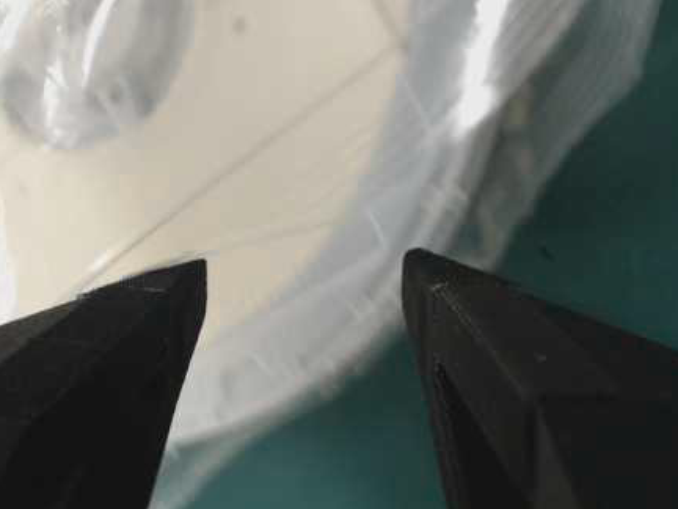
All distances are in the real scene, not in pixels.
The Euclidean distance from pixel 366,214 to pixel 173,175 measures 4.2cm.
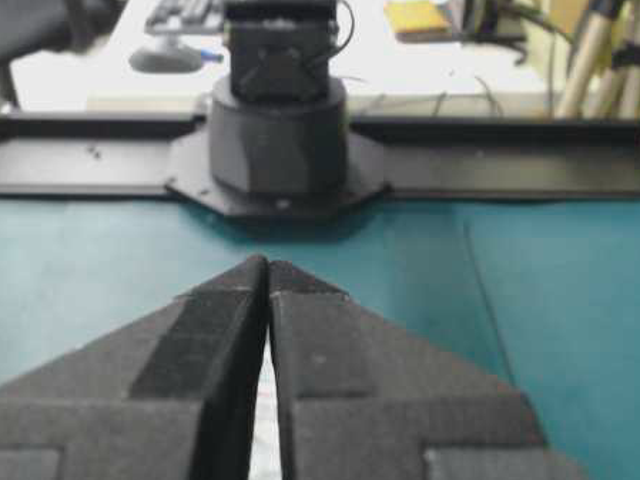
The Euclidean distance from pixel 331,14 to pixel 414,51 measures 45.9cm.
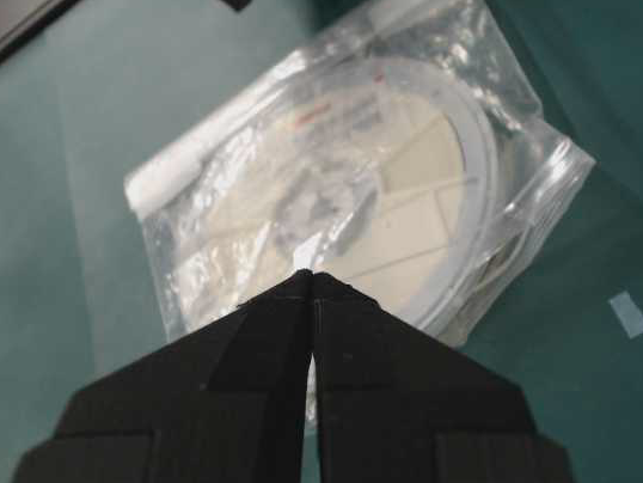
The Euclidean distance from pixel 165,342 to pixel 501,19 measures 23.0cm.
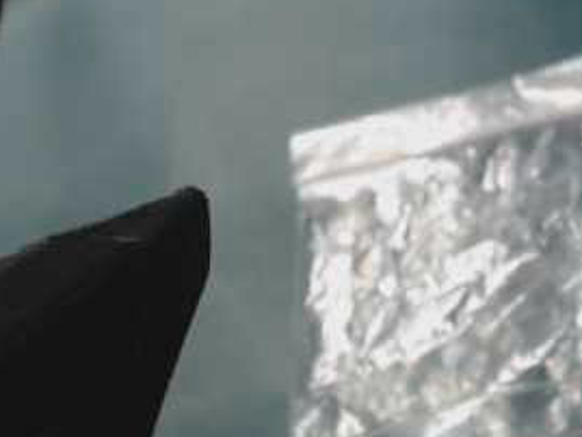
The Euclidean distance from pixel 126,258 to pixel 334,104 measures 51.3cm.
